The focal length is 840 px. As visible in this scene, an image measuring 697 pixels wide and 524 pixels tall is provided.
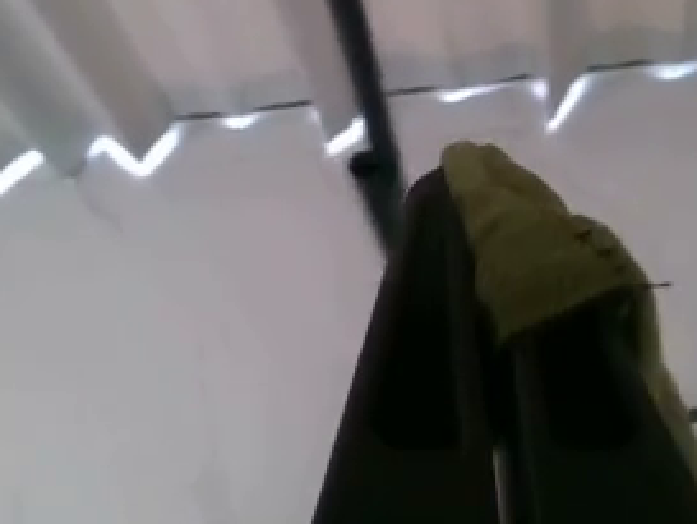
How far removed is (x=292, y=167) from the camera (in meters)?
1.551

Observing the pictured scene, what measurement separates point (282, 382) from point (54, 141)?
685 millimetres

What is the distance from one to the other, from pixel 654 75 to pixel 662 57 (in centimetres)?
3.7

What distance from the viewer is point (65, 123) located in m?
1.604

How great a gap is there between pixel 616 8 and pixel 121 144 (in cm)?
94.6

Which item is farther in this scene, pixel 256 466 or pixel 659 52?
pixel 659 52

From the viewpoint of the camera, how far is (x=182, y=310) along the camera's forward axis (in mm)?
1443

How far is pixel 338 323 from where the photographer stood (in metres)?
1.360

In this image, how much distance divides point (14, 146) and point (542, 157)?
3.366ft

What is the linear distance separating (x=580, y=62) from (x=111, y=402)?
0.993 metres

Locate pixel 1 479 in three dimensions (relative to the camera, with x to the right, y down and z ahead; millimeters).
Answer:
(-540, 339, 1352)

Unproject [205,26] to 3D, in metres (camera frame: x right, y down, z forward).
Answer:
(-0.245, -0.413, 1.441)

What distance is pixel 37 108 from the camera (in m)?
1.548

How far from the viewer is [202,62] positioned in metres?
1.525

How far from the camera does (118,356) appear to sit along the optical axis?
142.3cm

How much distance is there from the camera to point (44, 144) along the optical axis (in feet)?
5.253

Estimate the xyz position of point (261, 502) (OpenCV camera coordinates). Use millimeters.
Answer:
(-121, 349, 1239)

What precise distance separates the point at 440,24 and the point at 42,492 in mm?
1000

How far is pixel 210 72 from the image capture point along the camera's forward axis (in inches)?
60.80
